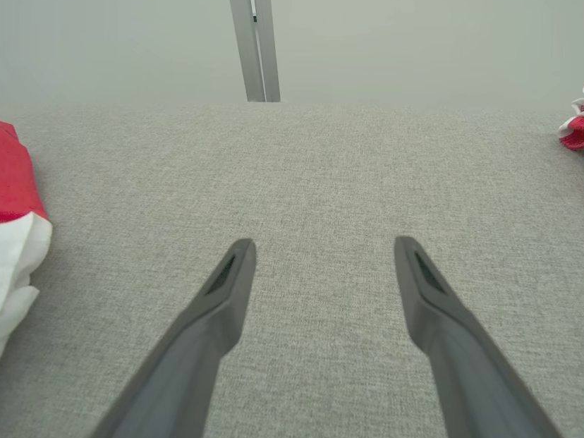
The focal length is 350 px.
Is the surface at [330, 333] less than 30 centimetres away from where the picture was taken?
Answer:
yes
depth of the surface at [503, 13]
Answer in centimeters.
Answer:
56.9 centimetres
In this picture, how far from the camera is the surface at [82, 250] in centimeters?
Answer:
22.2 centimetres
is the surface at [49, 143] closer than 20 centimetres to the camera
Answer:
no
Which is further into the scene, the surface at [508, 328] or the surface at [288, 75]?
Answer:
the surface at [288, 75]
Give me the depth of the surface at [522, 313]. Answer in centimeters.
Answer:
16.6 centimetres
need distance the surface at [330, 333] to the surface at [82, 250]
Answer in centimeters.
Answer:
16.3 centimetres
